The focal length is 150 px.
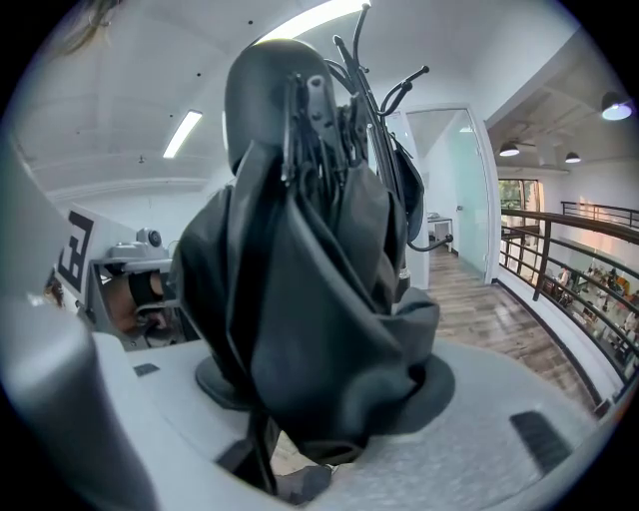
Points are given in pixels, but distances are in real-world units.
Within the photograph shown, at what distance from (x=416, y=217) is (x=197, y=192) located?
4845 mm

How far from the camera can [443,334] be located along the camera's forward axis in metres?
1.036

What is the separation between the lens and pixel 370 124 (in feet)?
0.910

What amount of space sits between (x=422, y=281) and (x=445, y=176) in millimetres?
2083

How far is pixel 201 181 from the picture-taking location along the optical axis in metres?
3.007

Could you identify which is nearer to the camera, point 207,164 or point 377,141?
point 377,141

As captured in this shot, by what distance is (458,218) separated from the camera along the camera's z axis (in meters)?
2.082

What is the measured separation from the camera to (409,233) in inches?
13.24

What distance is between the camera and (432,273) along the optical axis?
6.969 feet

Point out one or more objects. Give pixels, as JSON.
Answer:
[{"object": "folded black umbrella", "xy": [301, 251]}]

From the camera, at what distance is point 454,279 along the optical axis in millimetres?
1774

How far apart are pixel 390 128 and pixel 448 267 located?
2.363 meters

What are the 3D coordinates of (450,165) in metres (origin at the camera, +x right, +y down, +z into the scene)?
(2.190, -1.465, 1.873)

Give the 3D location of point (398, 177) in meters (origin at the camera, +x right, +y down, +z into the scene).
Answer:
(0.180, -0.174, 0.310)

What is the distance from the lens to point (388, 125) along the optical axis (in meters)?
1.465

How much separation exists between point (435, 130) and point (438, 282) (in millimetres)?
2543
